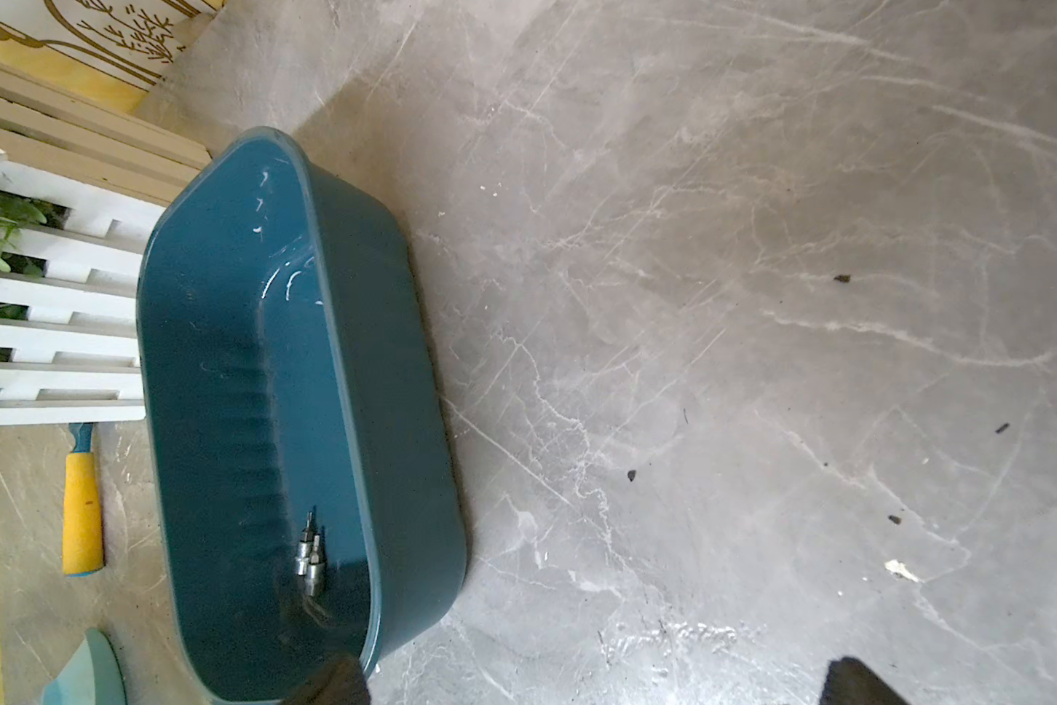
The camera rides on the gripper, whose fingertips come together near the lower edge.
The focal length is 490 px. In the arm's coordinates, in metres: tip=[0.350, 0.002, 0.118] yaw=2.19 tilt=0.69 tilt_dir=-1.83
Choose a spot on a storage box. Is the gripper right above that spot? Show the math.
Storage box: pixel (401, 388)
Spot straight below the gripper: (719, 553)
Offset right in the image ≈ -0.137 m
Offset up in the image ≈ 0.061 m
Image right, in the arm's axes = (cos(yaw), sin(yaw)) = (cos(2.19), sin(2.19)) = (-0.580, 0.814)
Image up, in the arm's axes = (-sin(yaw), cos(yaw)) = (-0.814, -0.580)
Move = offset right · image right + offset up · image up = -0.137 · (-0.580, 0.814) + 0.061 · (-0.814, -0.580) = (0.030, -0.147) m
Goal = tip + move = (0.350, 0.002) + (0.030, -0.147) = (0.380, -0.145) m
Distance to move = √(0.030² + (-0.147)²) = 0.150 m
Lined up (within 0.02 m)? 0.150 ≥ 0.02, so no
